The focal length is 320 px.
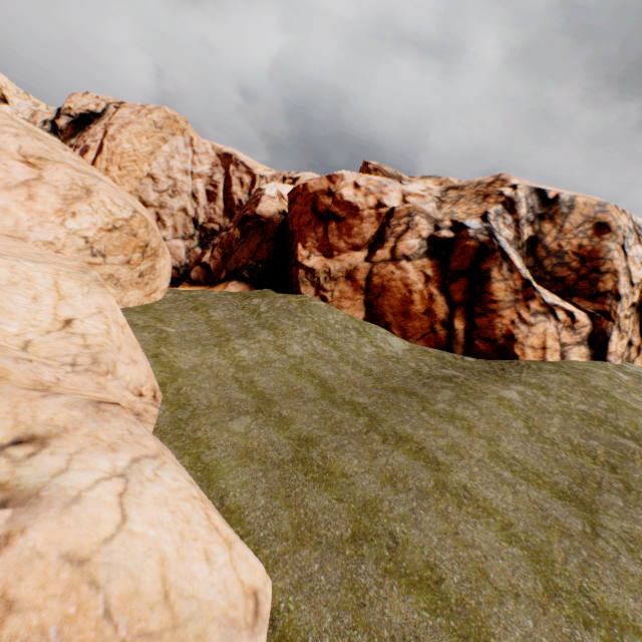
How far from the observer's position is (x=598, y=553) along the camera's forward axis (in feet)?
26.8

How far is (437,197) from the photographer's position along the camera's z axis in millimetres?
26391

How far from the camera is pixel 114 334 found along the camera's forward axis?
36.5ft

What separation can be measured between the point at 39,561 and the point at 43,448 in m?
1.84

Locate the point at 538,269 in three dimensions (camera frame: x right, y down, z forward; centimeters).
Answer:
(1562, -372, 2309)

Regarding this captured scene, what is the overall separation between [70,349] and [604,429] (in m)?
20.4

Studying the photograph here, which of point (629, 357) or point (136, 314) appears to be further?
point (629, 357)

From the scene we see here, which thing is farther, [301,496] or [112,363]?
[112,363]

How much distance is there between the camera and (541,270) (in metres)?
23.0

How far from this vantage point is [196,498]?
22.1ft

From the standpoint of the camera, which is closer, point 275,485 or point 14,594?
point 14,594

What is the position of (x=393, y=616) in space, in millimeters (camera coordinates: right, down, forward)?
(1371, 5569, 6051)

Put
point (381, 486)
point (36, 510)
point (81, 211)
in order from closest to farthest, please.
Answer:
point (36, 510) → point (381, 486) → point (81, 211)

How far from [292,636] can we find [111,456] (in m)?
4.56

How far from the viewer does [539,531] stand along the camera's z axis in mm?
8578

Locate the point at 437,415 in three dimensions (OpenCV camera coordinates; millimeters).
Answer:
(4807, 3899, 13203)

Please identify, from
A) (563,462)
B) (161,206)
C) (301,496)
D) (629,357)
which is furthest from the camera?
(161,206)

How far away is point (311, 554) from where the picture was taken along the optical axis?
7105 mm

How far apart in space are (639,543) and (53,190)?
28.3m

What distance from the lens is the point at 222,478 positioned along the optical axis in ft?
29.2

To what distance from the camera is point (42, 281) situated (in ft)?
34.8

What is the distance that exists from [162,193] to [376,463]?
2153 inches

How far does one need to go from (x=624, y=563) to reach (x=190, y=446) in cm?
1194
